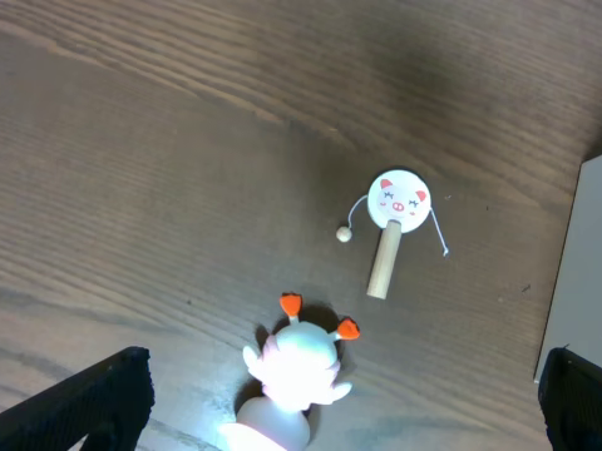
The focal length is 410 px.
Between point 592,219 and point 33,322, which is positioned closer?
point 592,219

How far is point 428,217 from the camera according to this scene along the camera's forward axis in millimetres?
323

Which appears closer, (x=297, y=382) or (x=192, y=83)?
(x=297, y=382)

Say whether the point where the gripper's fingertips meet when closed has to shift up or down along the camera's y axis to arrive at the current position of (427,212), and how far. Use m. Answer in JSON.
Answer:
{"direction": "up", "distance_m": 0.044}

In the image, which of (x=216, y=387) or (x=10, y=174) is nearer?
(x=216, y=387)

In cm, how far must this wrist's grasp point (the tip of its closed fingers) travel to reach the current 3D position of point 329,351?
19.0

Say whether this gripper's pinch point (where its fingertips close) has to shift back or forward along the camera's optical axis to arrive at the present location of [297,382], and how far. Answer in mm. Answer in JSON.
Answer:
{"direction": "forward", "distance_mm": 175}

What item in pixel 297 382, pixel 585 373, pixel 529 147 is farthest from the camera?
pixel 529 147

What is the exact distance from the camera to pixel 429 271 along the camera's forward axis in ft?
1.043

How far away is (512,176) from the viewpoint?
0.325m

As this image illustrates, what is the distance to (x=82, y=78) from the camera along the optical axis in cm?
35.0

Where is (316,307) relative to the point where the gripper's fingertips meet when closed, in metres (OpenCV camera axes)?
(0.004, 0.030, 0.223)

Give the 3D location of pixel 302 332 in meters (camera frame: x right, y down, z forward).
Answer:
(0.002, 0.073, 0.279)

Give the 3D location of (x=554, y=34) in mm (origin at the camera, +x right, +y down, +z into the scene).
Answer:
(226, -171, 339)

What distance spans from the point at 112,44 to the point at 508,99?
338mm

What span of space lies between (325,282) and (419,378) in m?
0.105

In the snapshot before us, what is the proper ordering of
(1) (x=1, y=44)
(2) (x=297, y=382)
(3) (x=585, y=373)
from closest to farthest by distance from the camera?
(3) (x=585, y=373), (2) (x=297, y=382), (1) (x=1, y=44)

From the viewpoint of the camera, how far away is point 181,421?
312mm

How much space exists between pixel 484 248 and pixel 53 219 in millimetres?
343

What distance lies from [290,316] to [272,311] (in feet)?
0.058

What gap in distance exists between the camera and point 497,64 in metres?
0.338

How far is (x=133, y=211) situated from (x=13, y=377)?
0.489 ft

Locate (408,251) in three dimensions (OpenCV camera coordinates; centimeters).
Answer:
(8.6, 2.1, 32.0)

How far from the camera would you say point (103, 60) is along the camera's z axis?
1.154 ft

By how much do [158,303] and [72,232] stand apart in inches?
3.48

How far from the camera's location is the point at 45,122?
34.6cm

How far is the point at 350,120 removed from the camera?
13.24 inches
